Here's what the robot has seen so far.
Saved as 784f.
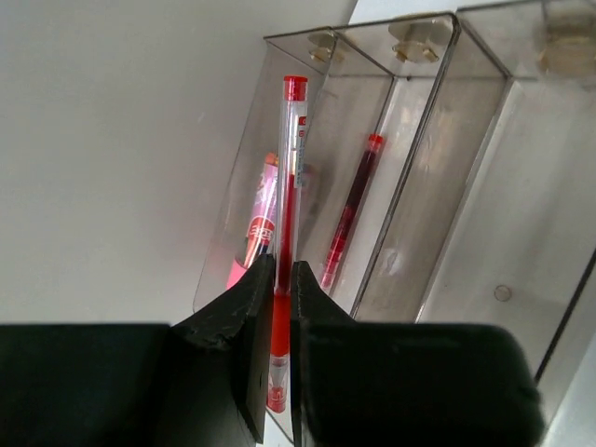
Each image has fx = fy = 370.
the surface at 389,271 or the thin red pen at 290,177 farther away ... The surface at 389,271.
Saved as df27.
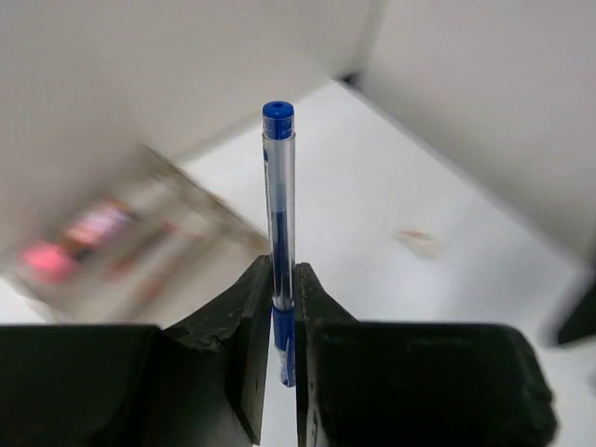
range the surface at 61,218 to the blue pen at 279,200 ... 0.460 meters.
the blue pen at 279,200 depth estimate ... 0.110 meters.
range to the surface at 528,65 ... 0.544 meters.
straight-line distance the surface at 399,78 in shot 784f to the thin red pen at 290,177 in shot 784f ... 0.159 meters.
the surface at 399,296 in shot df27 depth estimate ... 0.512 meters.
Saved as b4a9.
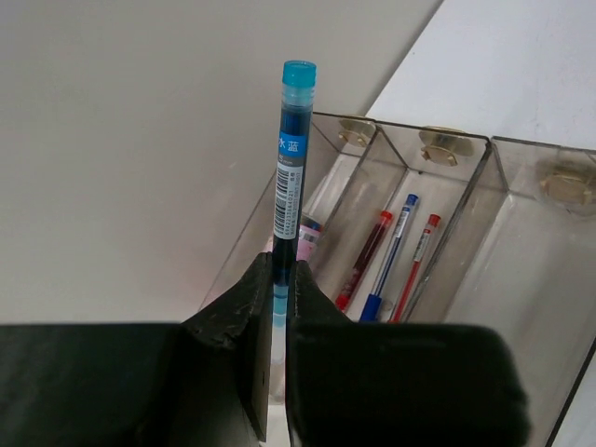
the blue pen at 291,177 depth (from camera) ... 0.121 meters.
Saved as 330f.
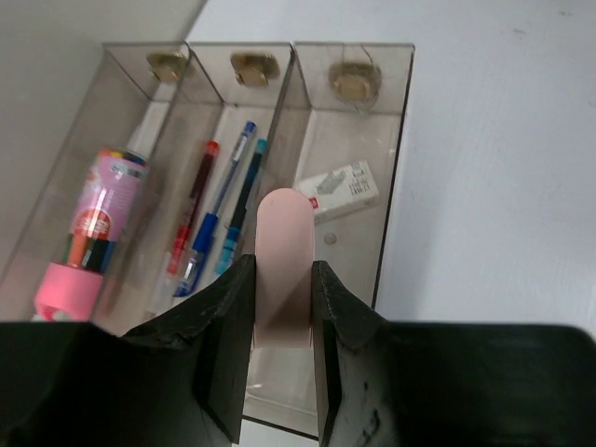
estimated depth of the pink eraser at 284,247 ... 0.137 meters.
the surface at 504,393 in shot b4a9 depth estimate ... 0.030 meters.
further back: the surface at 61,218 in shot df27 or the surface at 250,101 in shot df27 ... The surface at 250,101 in shot df27.
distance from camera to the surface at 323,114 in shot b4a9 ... 0.303 meters.
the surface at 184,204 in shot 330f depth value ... 0.287 meters.
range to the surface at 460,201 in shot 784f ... 0.205 meters.
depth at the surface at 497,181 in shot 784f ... 0.193 meters.
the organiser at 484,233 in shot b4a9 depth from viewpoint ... 0.248 meters.
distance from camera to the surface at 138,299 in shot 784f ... 0.312 meters.
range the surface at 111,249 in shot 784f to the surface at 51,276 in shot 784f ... 0.043 meters.
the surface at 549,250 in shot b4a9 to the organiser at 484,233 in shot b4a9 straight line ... 0.039 meters.
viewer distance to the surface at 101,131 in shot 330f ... 0.296 meters.
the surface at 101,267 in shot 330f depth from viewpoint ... 0.255 meters.
